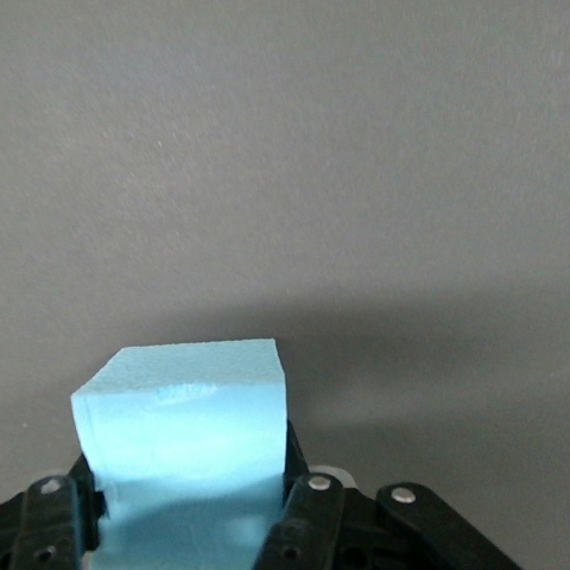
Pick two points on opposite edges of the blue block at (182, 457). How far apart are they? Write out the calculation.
Real span ≈ 5.3 cm
Edges: (87, 462), (284, 453)
Apparent span = √((284 − 87)² + (462 − 453)²) = 197 px
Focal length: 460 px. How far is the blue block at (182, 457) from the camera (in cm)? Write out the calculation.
Depth = focal length × real span ÷ apparent span = 460 × 5.3 ÷ 197 = 12.4 cm
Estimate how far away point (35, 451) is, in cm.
18.5
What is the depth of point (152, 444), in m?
0.122
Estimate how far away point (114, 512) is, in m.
0.125
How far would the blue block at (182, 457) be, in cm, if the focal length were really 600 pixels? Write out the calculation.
Depth = focal length × real span ÷ apparent span = 600 × 5.3 ÷ 197 = 16.1 cm
